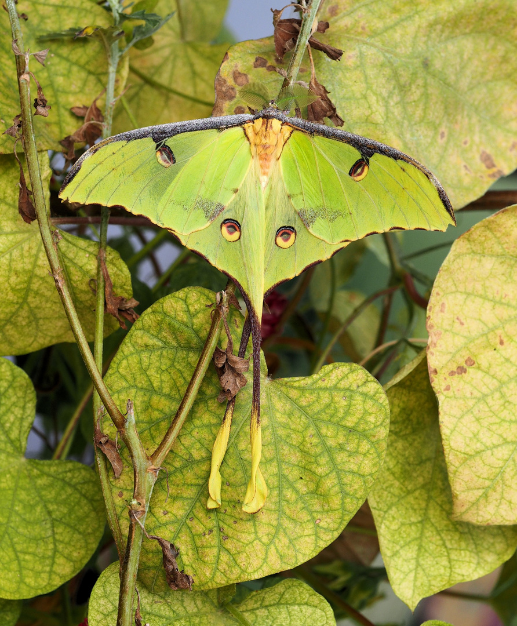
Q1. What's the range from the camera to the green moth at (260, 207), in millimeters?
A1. 241

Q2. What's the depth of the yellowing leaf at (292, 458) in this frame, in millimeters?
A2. 252

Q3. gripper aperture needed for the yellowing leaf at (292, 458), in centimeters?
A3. 8.6

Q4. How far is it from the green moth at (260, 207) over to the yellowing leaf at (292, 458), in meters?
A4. 0.076

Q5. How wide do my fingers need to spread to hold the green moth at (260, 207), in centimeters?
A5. 11.6

